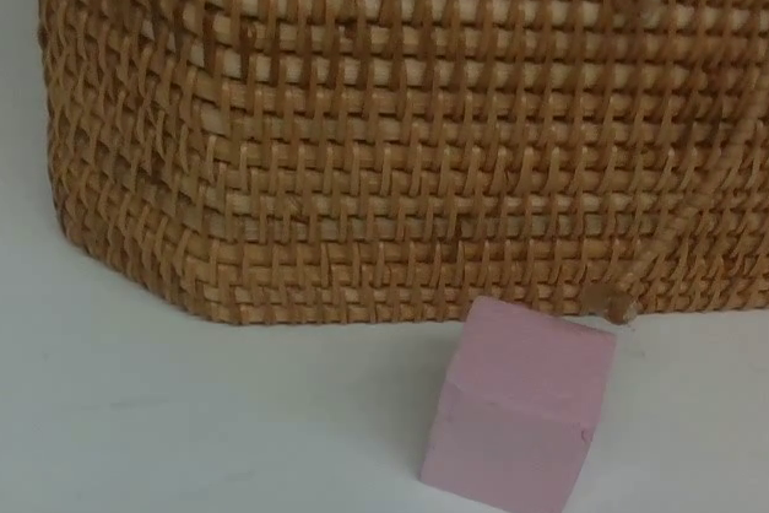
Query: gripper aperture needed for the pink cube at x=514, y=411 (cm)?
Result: 3.4
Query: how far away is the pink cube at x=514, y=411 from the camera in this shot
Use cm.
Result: 24.4
